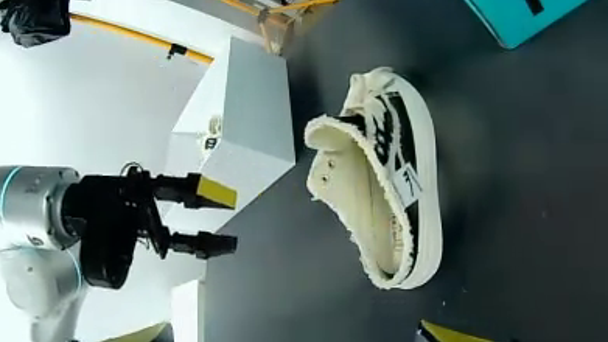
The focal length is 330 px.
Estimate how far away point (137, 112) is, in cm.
165.7
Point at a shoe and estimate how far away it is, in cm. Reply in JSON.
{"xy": [381, 181], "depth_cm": 28.3}
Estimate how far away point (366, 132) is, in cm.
29.8
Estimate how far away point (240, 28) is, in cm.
209.9
